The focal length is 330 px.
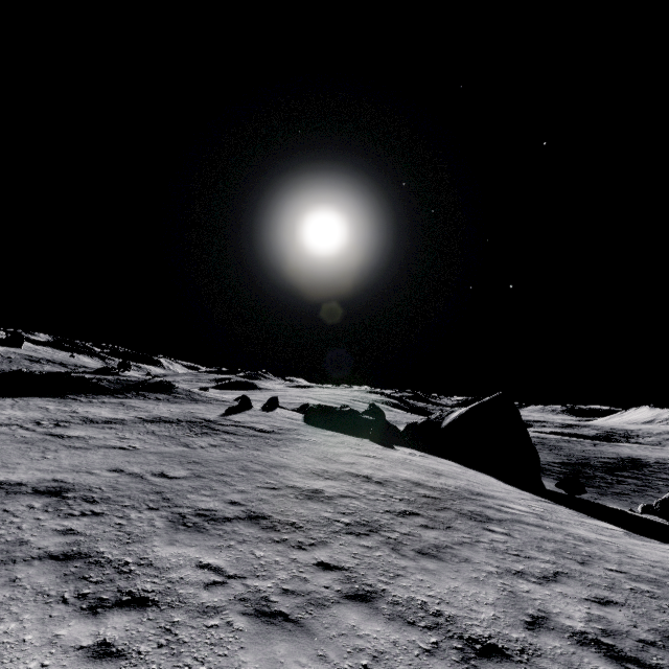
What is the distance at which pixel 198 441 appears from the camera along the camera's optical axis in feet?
60.1

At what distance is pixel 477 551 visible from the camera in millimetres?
8781

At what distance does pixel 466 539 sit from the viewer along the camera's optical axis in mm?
9453

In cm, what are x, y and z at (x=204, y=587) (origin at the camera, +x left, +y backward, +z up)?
(238, -611, -463)

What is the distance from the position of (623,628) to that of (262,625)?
6.61 metres

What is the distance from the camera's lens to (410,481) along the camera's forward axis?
15148 mm

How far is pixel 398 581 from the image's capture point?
22.9 ft

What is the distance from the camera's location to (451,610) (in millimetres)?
6195

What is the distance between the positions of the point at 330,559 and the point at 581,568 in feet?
21.4

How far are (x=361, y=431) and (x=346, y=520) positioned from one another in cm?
2318

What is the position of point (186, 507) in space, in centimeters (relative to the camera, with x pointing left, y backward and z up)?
(425, -962, -497)

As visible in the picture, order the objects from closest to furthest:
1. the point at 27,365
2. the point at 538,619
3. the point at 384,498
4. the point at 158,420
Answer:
the point at 538,619, the point at 384,498, the point at 158,420, the point at 27,365

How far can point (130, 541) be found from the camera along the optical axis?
740cm

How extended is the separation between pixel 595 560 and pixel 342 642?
8.10m

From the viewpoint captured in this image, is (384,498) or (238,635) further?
(384,498)

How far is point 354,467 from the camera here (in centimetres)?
1625

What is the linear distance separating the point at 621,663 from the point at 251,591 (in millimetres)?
6181

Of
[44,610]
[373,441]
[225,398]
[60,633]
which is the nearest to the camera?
[60,633]

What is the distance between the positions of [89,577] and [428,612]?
6.16 m

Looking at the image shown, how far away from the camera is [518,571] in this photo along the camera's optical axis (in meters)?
7.96

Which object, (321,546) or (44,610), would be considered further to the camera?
(321,546)

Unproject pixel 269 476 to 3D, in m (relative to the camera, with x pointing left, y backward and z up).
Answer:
(2.62, -13.42, -5.68)

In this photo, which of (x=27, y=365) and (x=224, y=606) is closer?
(x=224, y=606)
